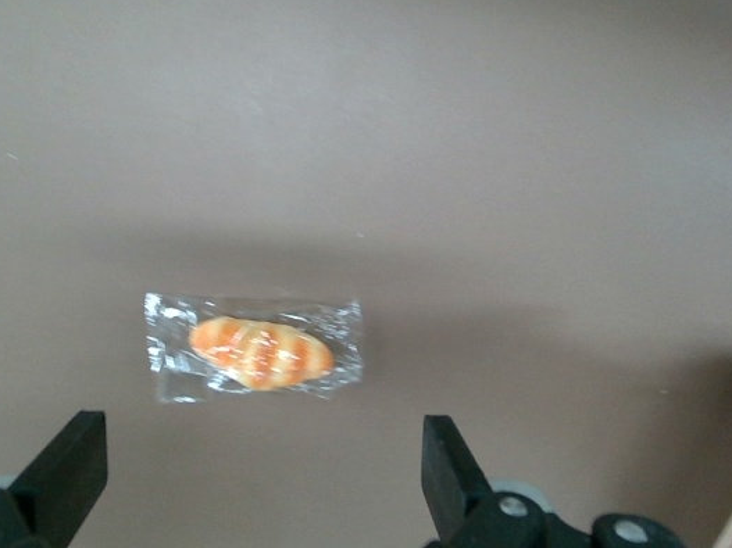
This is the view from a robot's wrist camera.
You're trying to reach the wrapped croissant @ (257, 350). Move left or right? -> left
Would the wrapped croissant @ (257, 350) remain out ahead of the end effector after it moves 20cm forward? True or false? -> true
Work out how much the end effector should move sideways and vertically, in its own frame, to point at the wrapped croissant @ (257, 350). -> left 2.5cm; down 11.9cm
